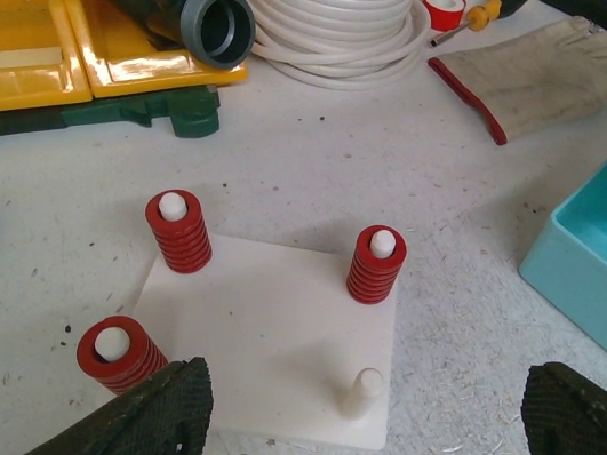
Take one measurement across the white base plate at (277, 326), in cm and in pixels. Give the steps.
Real span ≈ 11.8 cm
Edges: (250, 433), (281, 245)
Span in the image = √((281 − 250)² + (433 − 245)²) = 191 px
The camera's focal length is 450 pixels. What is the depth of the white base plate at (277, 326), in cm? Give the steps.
Depth = focal length × real span ÷ span in the image = 450 × 11.8 ÷ 191 = 27.8 cm
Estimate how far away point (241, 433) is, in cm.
24.9
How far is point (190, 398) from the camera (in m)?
0.087
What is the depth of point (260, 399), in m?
0.254
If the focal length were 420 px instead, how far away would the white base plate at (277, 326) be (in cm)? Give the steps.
Depth = focal length × real span ÷ span in the image = 420 × 11.8 ÷ 191 = 25.9 cm
